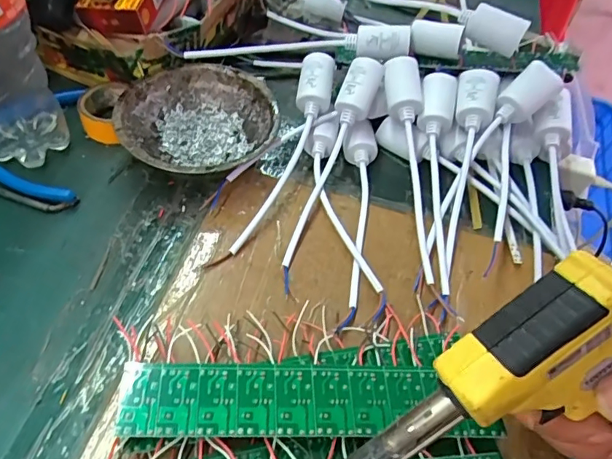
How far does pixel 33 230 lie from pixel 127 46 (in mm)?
168

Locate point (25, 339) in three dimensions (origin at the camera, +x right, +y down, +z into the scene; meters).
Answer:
(-0.175, 0.069, 0.304)

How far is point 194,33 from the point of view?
0.43 metres

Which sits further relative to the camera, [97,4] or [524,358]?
[97,4]

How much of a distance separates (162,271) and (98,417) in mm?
103

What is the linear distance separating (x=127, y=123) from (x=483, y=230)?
294 mm

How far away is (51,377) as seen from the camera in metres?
0.29

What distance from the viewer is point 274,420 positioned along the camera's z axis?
0.26 meters

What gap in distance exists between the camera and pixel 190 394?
264 mm

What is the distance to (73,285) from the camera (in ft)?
1.09

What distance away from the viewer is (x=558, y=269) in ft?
0.70

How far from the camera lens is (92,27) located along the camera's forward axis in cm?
40.0

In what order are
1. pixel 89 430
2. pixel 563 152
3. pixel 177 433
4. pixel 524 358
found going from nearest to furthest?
pixel 524 358, pixel 177 433, pixel 89 430, pixel 563 152

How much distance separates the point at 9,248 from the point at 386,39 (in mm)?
330

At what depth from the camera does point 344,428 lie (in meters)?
0.26

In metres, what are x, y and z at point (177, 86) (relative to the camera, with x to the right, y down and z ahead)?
(-0.112, -0.125, 0.434)

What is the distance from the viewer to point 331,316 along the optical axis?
1.109ft

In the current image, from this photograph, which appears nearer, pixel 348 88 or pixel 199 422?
pixel 199 422

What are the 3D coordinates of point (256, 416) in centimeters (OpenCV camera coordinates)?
(-2.6, 9.7, 26.1)

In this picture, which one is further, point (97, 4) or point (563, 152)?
point (563, 152)

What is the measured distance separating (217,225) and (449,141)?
0.681ft

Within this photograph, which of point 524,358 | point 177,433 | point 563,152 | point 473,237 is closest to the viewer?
point 524,358

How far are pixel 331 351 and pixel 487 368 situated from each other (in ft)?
0.39
